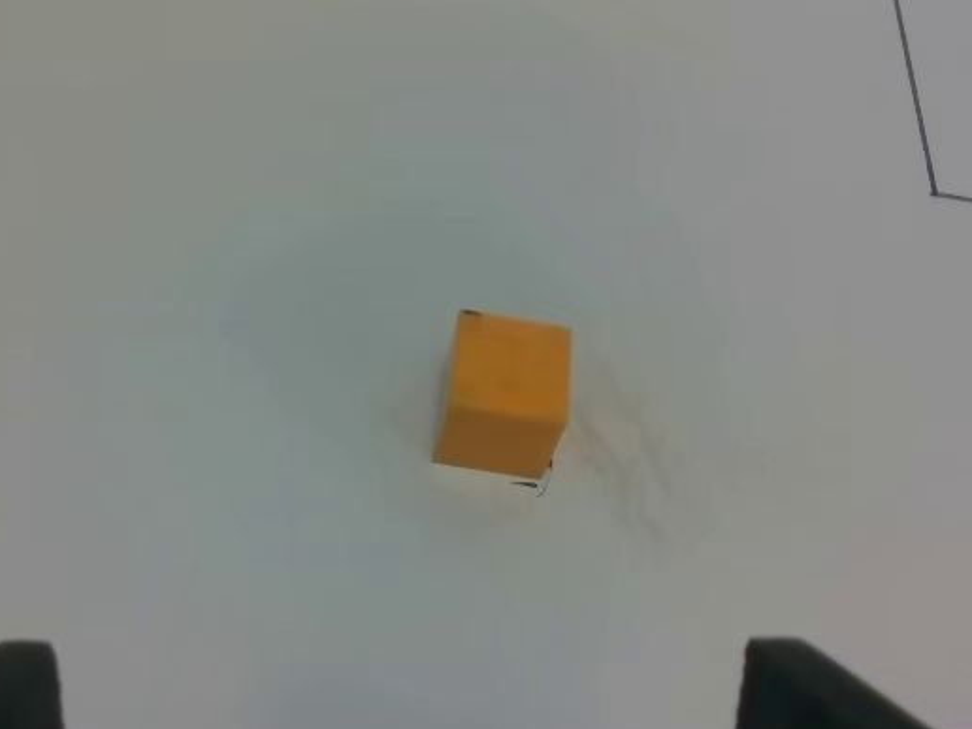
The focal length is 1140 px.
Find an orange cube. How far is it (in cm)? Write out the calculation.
Position in the image: (509, 377)
Edges: (494, 471), (522, 321)
Size in the image = √((522 − 494)² + (471 − 321)²) = 153 px
True size ≈ 5.4 cm
Distance = focal length × true size / size in the image = 1140 × 5.4 / 153 = 40.2 cm
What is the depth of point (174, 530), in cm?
38.7
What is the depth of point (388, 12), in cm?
53.1
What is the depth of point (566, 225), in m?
0.470
